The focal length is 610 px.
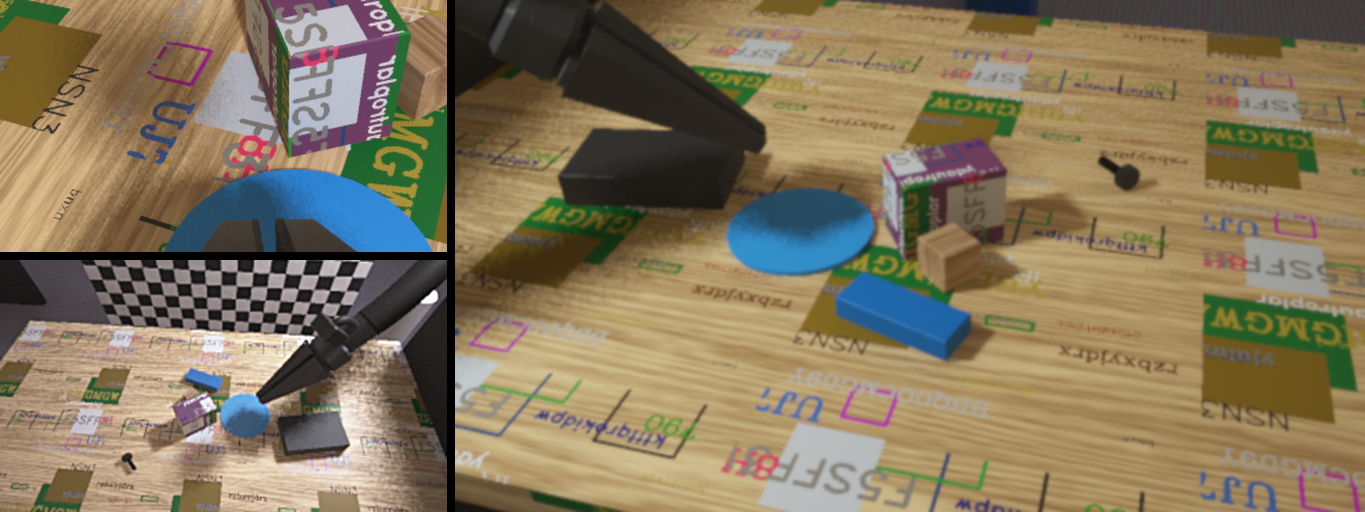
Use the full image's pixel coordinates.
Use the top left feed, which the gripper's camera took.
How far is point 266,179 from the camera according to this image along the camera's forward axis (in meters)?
0.250

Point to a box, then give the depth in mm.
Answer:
(323, 42), 221 mm

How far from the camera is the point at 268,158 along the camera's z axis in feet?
0.859

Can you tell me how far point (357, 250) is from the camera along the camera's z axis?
0.225 metres

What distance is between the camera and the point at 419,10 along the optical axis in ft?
1.040

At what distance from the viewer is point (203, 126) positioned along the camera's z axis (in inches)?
10.89

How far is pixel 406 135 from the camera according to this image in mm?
264

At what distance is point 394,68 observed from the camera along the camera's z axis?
233 millimetres

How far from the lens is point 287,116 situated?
0.243 metres
